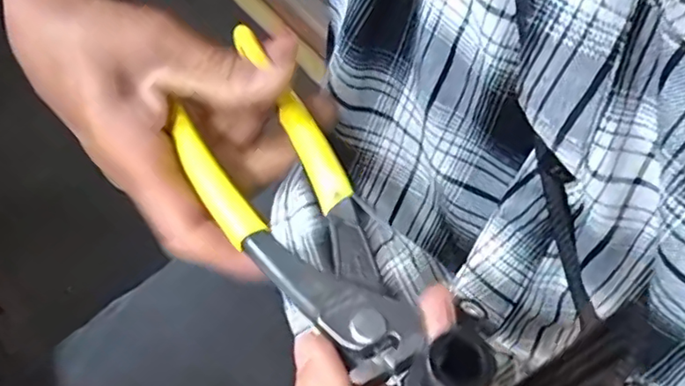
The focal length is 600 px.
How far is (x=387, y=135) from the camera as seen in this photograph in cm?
28.3

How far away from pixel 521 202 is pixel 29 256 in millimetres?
1128

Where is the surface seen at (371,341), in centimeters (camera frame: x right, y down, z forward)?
(0.8, 4.3, 17.3)

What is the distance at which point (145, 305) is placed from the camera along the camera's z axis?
18.20 inches

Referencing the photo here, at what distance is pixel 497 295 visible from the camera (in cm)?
27.6

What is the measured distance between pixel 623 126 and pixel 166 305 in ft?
1.214

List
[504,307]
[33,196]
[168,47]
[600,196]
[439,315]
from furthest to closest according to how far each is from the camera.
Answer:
[33,196] → [504,307] → [168,47] → [600,196] → [439,315]

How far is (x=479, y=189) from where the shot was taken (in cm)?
26.2

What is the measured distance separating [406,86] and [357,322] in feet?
0.410

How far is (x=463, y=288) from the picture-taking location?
0.927 feet

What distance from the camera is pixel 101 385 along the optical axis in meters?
0.421

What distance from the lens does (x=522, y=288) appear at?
0.881ft

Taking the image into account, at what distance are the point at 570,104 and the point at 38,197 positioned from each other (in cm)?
115.3

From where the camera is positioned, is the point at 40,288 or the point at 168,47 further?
the point at 40,288

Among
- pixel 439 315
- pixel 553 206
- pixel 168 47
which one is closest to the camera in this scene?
pixel 439 315

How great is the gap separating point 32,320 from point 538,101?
1215 millimetres

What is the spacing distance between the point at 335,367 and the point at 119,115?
4.52 inches

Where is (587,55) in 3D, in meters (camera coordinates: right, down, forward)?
(0.071, -0.040, 0.173)

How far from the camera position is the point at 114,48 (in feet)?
0.712

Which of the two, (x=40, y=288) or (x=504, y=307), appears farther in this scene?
(x=40, y=288)

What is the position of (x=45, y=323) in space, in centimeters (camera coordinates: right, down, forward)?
(-58.6, 25.8, 119.0)

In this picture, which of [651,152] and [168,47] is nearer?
[651,152]

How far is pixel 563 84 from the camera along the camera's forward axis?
0.593 ft
